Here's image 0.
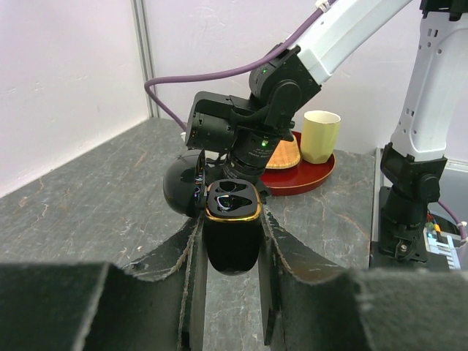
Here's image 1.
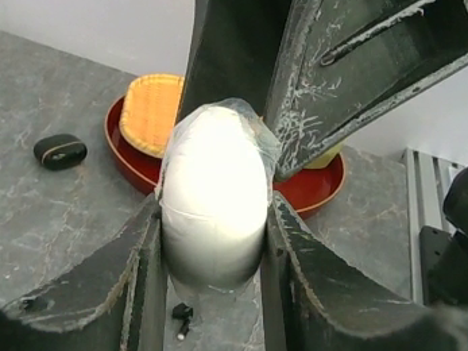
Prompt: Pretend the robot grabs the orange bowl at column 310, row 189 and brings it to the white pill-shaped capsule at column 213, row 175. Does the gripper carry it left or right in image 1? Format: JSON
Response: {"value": "left"}

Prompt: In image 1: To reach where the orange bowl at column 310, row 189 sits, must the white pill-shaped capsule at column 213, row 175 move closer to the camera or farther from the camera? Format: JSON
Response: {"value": "farther"}

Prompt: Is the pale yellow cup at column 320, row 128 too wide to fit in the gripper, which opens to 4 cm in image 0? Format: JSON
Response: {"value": true}

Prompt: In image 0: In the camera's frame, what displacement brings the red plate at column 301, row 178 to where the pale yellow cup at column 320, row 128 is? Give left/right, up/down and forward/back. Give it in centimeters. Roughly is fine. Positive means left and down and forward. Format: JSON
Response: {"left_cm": -4, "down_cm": -11, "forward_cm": -1}

